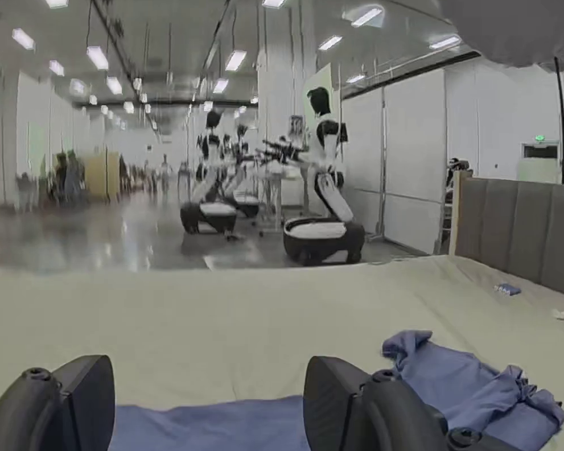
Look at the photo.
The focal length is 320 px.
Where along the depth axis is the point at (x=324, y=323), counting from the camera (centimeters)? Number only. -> 73.8
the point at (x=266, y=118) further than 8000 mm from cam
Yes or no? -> No
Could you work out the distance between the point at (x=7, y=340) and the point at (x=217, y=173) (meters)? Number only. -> 3.673
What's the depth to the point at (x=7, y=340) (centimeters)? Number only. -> 46.9
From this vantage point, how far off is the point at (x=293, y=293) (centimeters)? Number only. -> 93.2
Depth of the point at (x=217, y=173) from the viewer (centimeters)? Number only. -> 401.6
